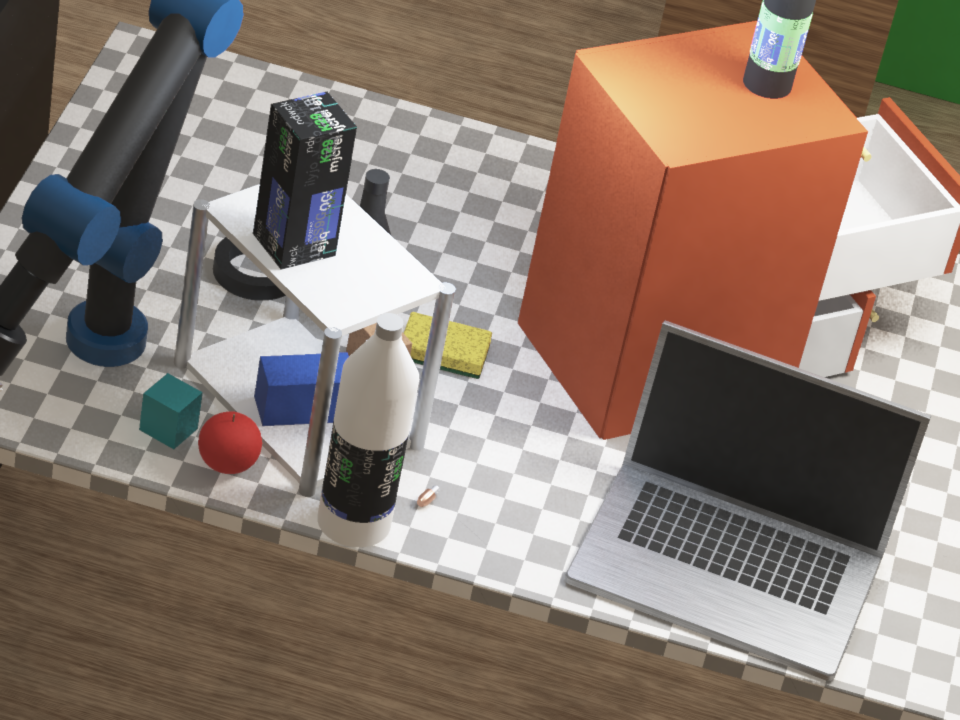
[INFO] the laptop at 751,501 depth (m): 3.84
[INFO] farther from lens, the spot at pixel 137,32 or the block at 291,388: spot at pixel 137,32
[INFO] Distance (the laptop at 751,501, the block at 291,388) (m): 0.57
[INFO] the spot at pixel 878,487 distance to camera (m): 3.78
